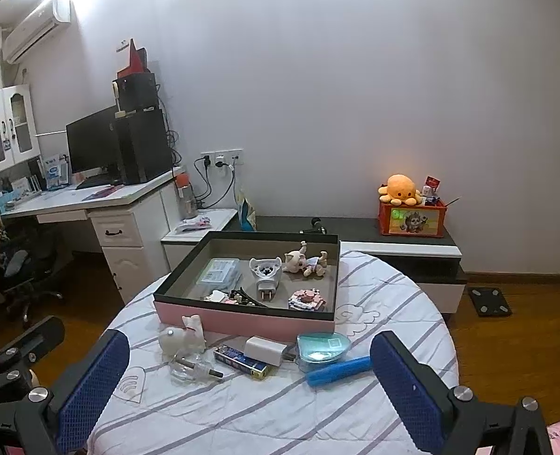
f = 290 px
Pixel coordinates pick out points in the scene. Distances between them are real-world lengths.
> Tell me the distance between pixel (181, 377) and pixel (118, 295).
1.66 m.
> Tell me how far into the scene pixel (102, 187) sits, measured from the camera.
1.45 m.
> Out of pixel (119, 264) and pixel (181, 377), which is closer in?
Pixel (181, 377).
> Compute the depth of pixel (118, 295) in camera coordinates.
1.68 m.
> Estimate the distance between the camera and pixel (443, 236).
1.28 m.
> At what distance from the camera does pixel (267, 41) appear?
1.26 m.
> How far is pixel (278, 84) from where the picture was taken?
1.35 m.
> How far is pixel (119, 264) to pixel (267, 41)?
1.40 m.
